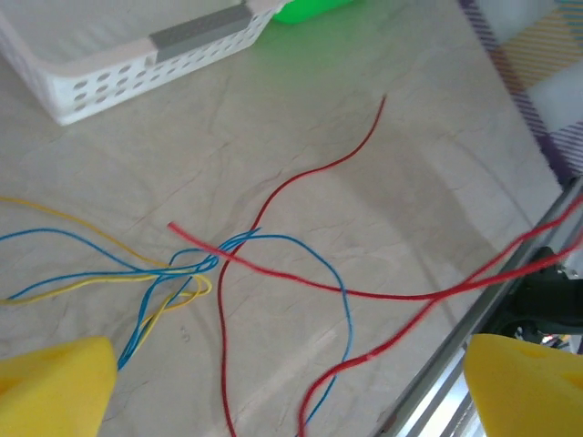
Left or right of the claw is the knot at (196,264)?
Left, judging by the image.
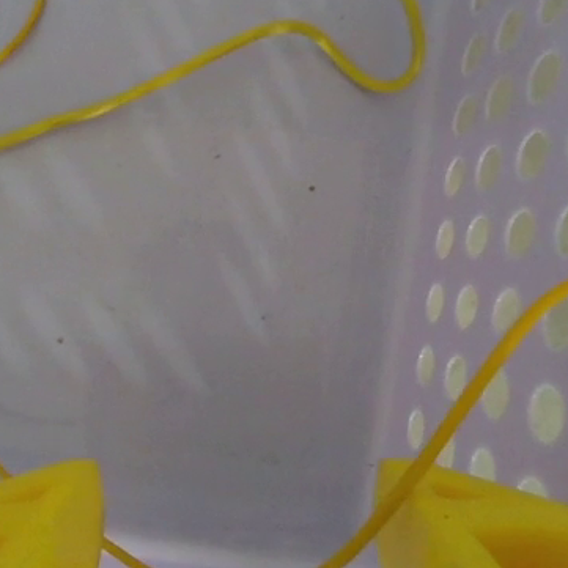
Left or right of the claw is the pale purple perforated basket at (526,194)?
Right, judging by the image.
